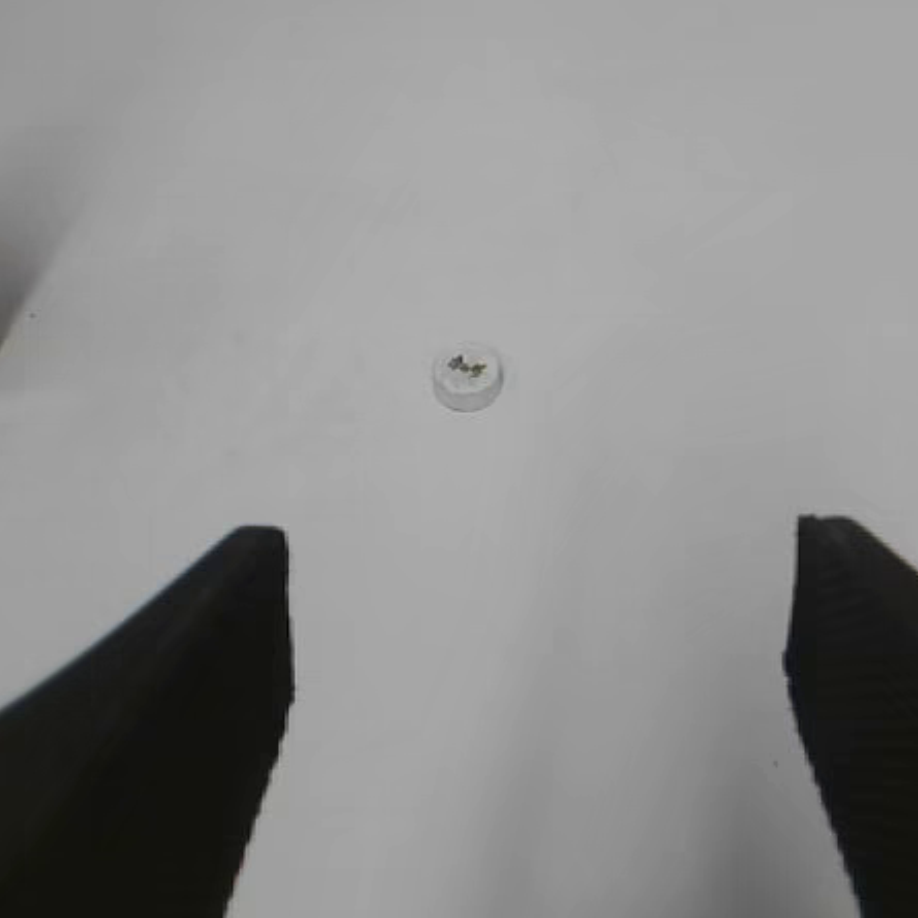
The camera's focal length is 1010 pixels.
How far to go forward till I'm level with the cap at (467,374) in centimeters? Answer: 29.3 centimetres
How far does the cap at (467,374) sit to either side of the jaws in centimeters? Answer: left 2.9 centimetres
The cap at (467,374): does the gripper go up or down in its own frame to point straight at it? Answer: down
